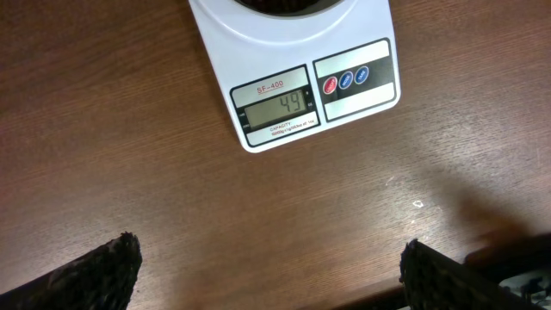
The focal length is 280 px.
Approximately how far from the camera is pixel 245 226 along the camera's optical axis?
291 mm

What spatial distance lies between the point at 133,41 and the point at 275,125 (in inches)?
5.54

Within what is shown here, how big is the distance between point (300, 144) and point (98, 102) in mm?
188

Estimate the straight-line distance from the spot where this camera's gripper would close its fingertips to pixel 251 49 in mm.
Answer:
175

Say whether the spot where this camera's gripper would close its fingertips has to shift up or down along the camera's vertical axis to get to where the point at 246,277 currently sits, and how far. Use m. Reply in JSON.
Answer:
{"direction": "down", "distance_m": 0.101}

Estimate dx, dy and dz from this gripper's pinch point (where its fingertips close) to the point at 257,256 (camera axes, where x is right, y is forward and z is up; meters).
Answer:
(-0.018, 0.207, -0.075)

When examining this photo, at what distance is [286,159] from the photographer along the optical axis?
0.28 metres

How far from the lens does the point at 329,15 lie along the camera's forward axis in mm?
216

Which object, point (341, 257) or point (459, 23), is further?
point (341, 257)

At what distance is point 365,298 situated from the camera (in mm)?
330

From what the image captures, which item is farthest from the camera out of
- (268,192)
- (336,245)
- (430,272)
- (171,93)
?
(336,245)

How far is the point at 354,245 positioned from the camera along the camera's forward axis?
12.18 inches

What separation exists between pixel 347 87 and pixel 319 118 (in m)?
0.04

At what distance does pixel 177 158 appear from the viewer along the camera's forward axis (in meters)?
0.27

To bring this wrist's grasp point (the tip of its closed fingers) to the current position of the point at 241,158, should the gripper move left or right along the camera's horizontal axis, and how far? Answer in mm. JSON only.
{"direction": "left", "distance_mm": 32}

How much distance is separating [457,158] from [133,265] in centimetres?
31.4

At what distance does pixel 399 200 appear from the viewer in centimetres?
30.0

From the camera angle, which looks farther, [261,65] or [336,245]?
[336,245]

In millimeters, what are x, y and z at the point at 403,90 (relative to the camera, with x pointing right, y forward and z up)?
(123, 269, 62)

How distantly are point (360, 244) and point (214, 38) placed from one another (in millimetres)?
254

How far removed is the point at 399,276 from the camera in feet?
1.07

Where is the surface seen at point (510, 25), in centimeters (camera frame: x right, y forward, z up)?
(22.2, 26.3, 12.3)

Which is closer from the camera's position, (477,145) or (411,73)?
(411,73)

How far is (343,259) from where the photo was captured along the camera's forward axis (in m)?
0.31

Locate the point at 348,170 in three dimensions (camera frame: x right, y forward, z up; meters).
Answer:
(0.074, 0.285, -0.015)

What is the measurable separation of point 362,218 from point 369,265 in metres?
0.06

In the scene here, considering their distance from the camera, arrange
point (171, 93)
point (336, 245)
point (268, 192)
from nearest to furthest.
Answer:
point (171, 93)
point (268, 192)
point (336, 245)
